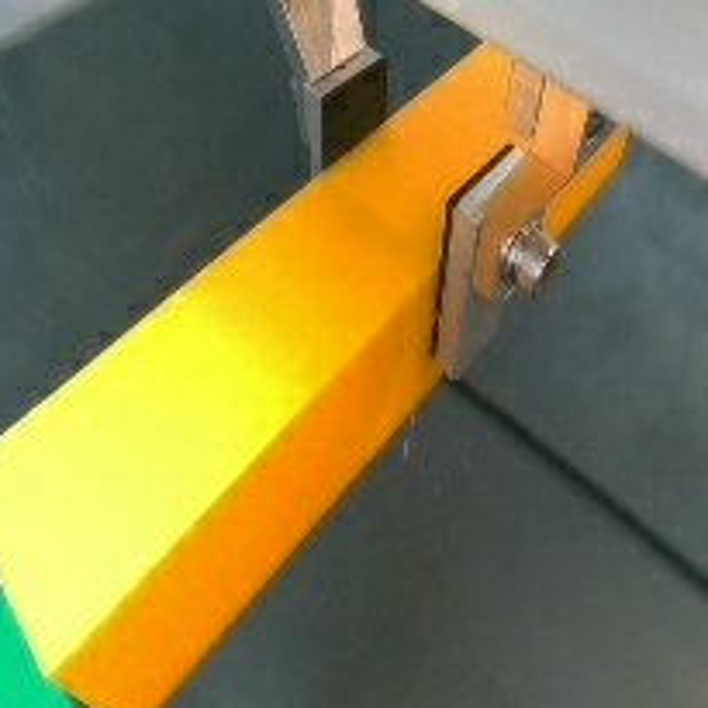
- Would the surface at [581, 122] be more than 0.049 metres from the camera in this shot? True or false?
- True.
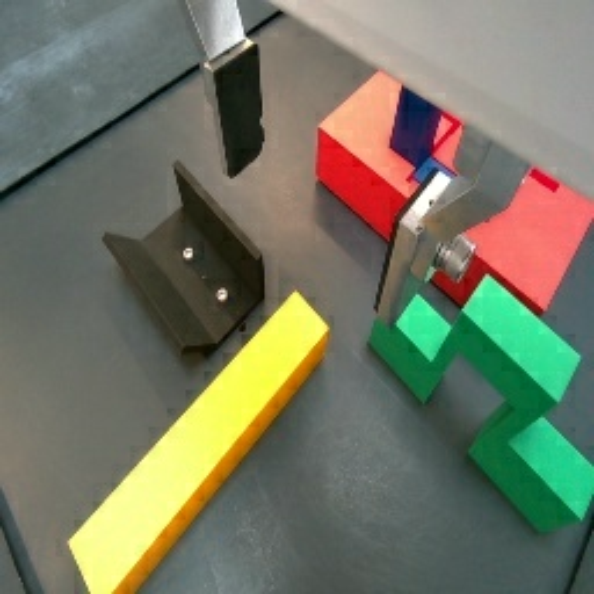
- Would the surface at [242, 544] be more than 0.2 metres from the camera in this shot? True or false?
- True.
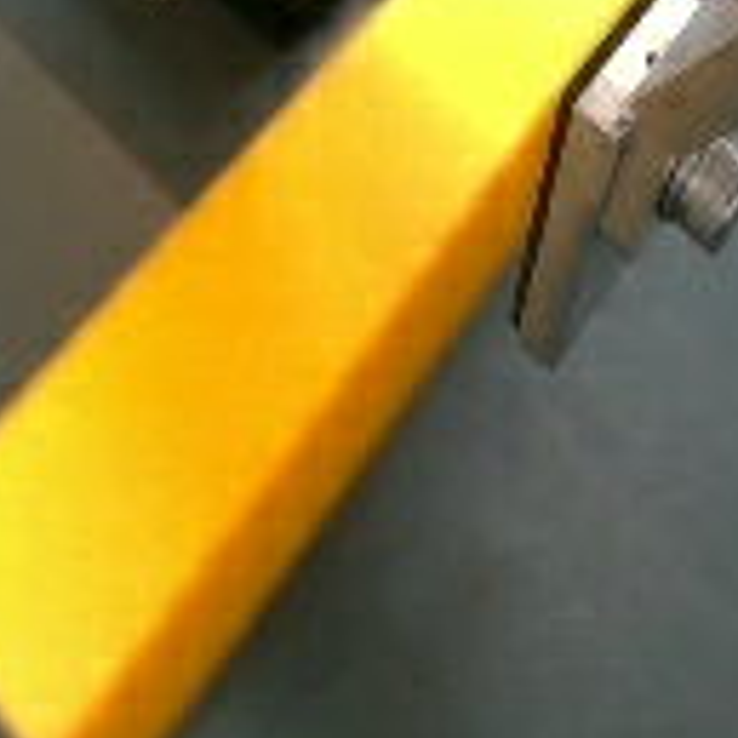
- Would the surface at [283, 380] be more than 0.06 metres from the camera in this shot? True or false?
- True.
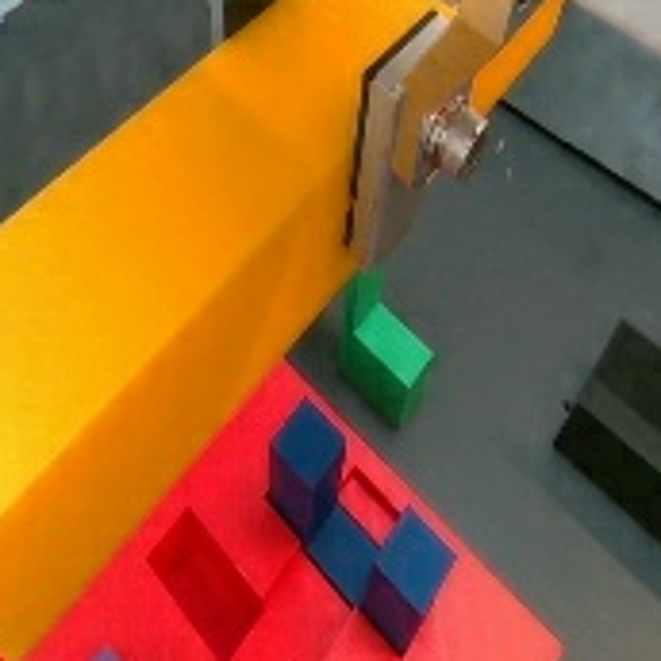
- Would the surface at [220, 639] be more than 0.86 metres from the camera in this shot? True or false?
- False.
